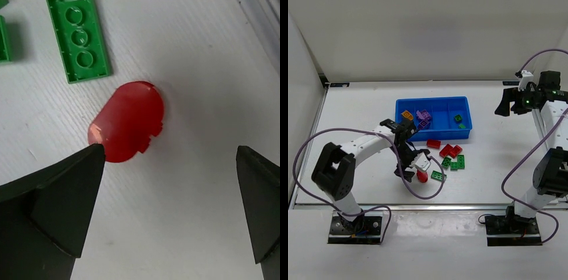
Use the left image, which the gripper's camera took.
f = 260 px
<question>Does the rounded red brick @ (127, 122) sit on the left-hand side of the gripper in this picture? Format: JSON</question>
<answer>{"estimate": true}</answer>
<question>Looking at the image, how far left or right of the fingertips is the flat green plate @ (77, 35) in millimetres? Format: JSON Use signs: + is right.</question>
<answer>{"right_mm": -72}</answer>
